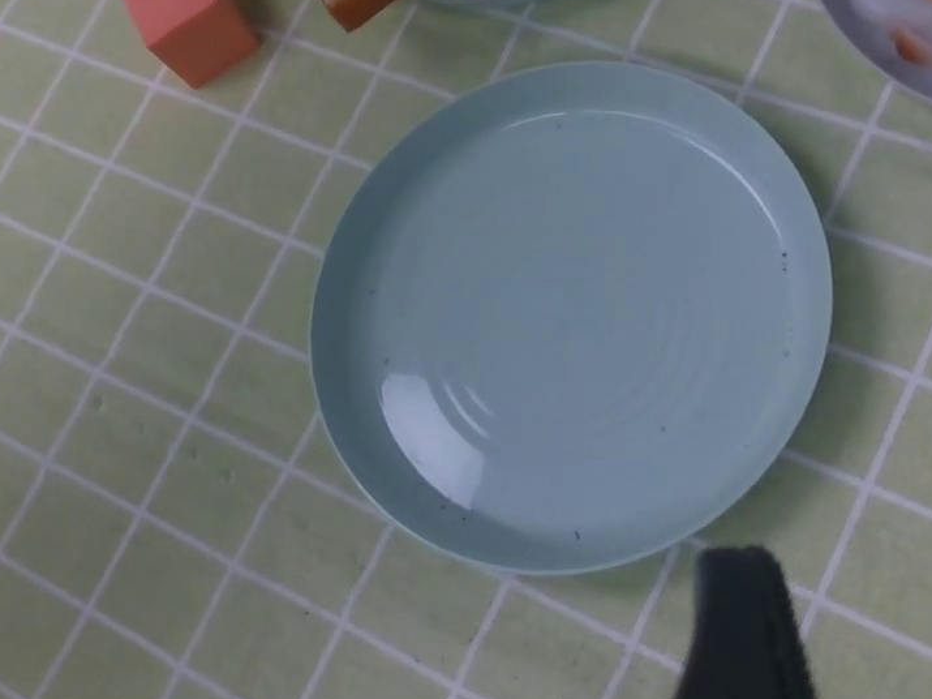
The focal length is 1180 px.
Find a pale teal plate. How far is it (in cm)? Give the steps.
Location: (576, 295)
Opposite edges: (381, 508), (761, 128)
Size in the image = √((761 − 381)² + (508 − 128)²) = 537 px
Actual size ≈ 18.5 cm
Distance from the camera = focal length × actual size / size in the image = 1180 × 18.5 / 537 = 40.7 cm
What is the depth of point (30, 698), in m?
0.439
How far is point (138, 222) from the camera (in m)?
0.490
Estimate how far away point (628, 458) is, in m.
0.404
